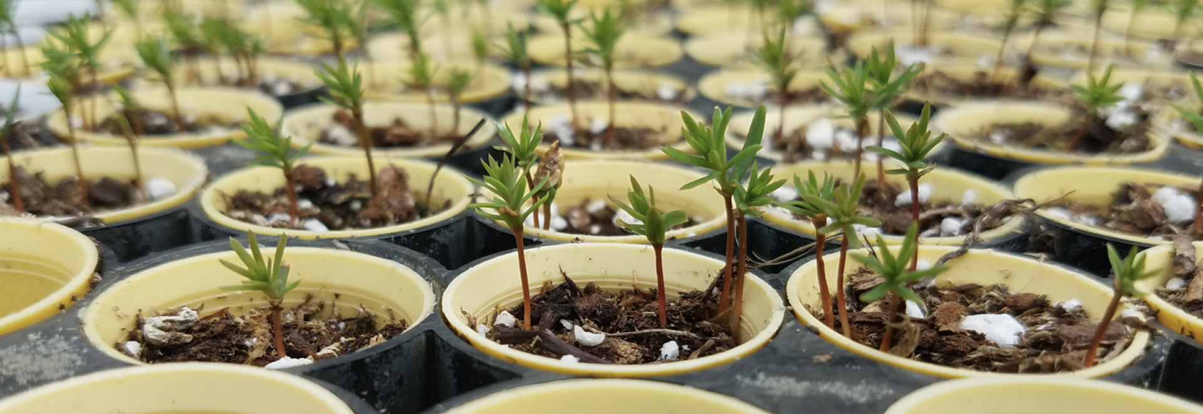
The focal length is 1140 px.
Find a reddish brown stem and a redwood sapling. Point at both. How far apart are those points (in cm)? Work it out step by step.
Reddish brown stem: pixel (729, 256), depth: about 13.6 cm
Redwood sapling: pixel (651, 231), depth: about 12.8 cm
Difference in the image plane: about 1.0 cm
Depth difference = 13.6 - 12.8 = 0.8 cm
Straight-line distance = sqrt(difference in the image plane^2 + depth difference^2) = sqrt(1.0^2 + 0.8^2) = 1.3 cm
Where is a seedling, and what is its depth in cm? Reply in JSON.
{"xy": [721, 175], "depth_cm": 12.3}
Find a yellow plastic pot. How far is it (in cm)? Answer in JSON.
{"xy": [980, 275], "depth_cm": 15.0}
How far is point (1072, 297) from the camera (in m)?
0.142
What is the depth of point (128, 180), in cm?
19.2
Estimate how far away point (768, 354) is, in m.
0.126
